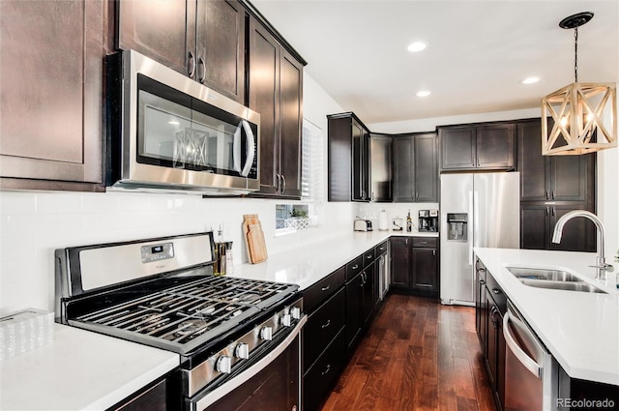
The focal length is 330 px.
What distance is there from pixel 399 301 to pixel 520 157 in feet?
8.39

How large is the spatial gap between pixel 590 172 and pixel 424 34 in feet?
10.5

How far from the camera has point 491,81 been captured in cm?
362

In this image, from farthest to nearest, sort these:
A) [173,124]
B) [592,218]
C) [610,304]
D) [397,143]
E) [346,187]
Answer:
[397,143]
[346,187]
[592,218]
[610,304]
[173,124]

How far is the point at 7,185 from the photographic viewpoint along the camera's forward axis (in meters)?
0.81

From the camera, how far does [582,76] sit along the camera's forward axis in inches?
137

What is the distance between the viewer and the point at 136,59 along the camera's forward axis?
1.07 metres

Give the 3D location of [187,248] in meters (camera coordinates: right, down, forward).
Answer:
(-0.65, 0.22, 1.73)

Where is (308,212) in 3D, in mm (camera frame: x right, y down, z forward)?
(-16, 75, 3625)

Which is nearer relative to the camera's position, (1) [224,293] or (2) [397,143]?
(1) [224,293]

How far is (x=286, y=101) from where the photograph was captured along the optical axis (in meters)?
2.33

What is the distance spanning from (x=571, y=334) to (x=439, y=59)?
8.58 ft

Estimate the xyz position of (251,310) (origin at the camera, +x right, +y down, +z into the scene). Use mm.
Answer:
(-228, 418, 1303)

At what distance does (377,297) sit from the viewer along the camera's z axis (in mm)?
3857

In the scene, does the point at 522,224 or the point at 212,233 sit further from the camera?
the point at 522,224

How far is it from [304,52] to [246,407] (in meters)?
2.74

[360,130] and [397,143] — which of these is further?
[397,143]

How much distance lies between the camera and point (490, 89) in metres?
3.87

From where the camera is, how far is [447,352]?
3.02m

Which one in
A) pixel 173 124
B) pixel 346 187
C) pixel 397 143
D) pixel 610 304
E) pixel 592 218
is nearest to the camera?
pixel 173 124

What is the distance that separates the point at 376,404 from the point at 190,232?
170 centimetres

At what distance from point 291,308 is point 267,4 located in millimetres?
1945

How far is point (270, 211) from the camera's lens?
8.89 ft
